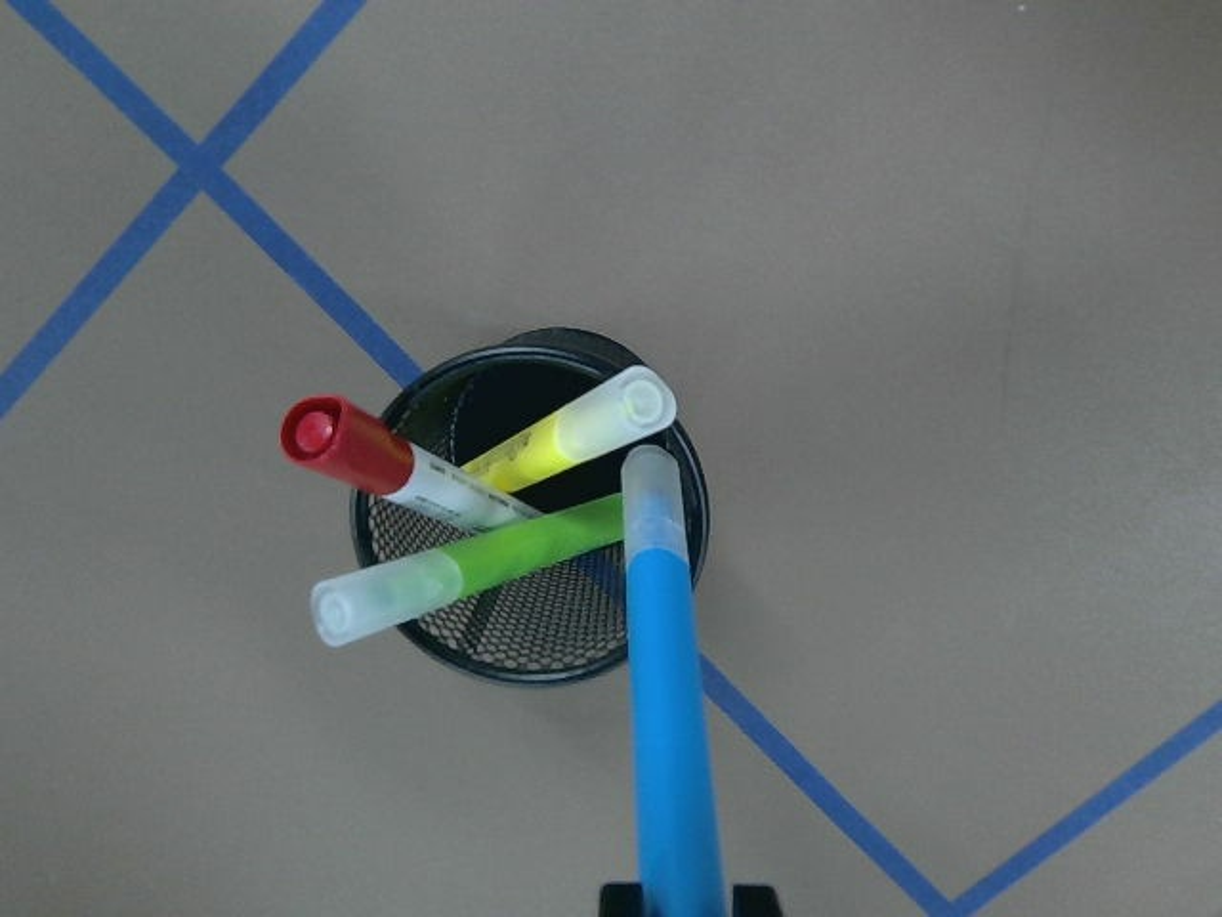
Which word wrongly describes where the red cap at pixel (337, 440) is relative to the blue pen at pixel (676, 816), right or left? Right.
If this photo were printed on thin paper, held up to a light and viewed from the back, on which side would the red cap at pixel (337, 440) be: left or right? Right.
In a copy of this image mirrored top-to-bottom, is the blue pen at pixel (676, 816) to the left or right of the green pen at pixel (371, 600)? Right.
